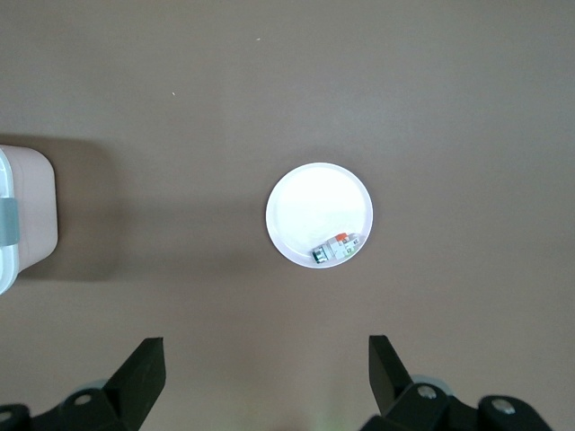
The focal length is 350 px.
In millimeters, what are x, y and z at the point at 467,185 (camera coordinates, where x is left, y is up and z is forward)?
(-311, 55, 604)

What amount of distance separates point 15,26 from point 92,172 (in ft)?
0.852

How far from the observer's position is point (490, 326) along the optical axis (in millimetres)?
646

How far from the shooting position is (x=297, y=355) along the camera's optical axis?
65.8cm

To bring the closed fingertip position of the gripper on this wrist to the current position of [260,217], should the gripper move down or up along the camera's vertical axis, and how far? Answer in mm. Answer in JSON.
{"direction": "up", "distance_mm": 58}

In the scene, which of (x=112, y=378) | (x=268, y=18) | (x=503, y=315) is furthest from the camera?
(x=503, y=315)

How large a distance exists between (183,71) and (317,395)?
2.102 feet

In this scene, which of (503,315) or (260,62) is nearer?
(260,62)

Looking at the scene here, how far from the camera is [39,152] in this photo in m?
0.590

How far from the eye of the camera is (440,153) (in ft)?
1.952

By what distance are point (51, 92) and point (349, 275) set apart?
0.603 m

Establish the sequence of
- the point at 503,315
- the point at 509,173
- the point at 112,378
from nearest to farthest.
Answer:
the point at 112,378 < the point at 509,173 < the point at 503,315

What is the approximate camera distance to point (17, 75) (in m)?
0.579

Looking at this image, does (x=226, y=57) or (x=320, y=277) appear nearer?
(x=226, y=57)

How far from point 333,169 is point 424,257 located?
23.0cm

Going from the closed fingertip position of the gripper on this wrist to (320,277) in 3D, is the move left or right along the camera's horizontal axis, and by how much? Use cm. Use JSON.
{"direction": "right", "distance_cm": 6.7}

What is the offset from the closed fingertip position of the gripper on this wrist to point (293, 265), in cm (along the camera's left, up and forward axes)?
(-1.8, -2.8, 46.6)

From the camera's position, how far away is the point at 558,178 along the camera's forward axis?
1.968ft

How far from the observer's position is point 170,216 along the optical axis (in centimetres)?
61.6

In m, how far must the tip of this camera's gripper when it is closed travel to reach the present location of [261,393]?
0.583

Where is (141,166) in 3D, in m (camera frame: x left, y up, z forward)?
(0.257, 0.088, 0.602)

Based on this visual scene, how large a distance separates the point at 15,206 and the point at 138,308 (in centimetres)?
27.1

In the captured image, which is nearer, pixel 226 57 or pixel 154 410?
pixel 226 57

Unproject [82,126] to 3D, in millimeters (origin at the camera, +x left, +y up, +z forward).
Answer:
(356, 156, 591)

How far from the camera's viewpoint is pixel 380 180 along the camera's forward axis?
1.981 feet

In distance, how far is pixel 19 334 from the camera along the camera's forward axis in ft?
2.147

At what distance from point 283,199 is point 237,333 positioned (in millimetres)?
268
